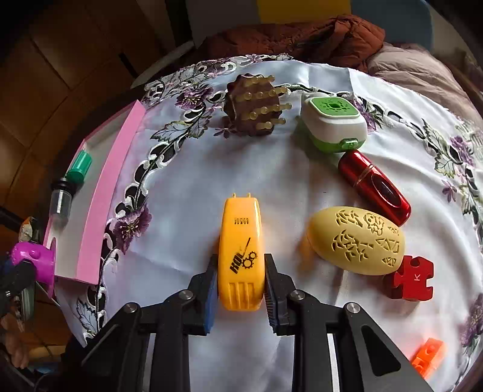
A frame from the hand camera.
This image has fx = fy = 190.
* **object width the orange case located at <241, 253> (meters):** 0.026
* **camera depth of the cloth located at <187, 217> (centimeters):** 15.2
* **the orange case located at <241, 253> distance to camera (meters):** 0.100
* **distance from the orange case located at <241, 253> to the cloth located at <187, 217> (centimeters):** 7.1
